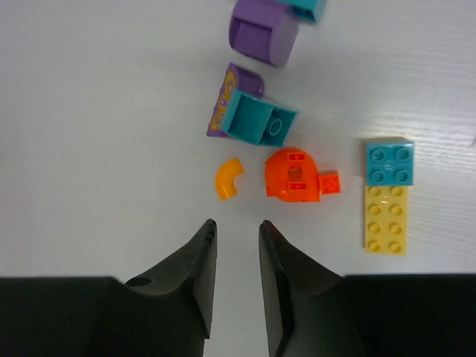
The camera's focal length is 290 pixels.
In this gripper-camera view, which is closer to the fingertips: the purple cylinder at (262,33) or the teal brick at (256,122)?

the teal brick

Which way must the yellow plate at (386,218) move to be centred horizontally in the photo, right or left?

left

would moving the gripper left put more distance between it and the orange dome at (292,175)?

yes

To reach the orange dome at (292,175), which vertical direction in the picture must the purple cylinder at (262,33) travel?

down

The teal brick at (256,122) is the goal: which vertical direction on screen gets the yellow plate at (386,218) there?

up

